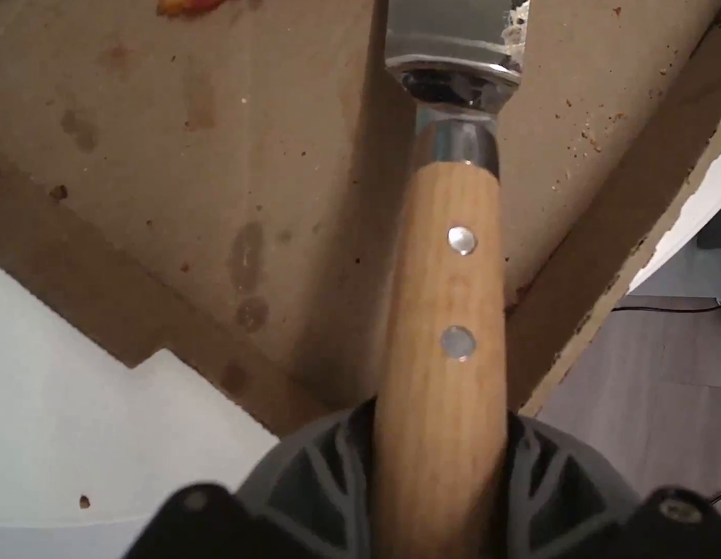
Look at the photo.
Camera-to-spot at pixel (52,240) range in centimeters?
Roughly 15.0 cm.
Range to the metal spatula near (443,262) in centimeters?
11.8 cm from the camera.
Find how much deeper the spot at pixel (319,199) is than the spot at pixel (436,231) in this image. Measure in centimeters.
4.4 cm farther.
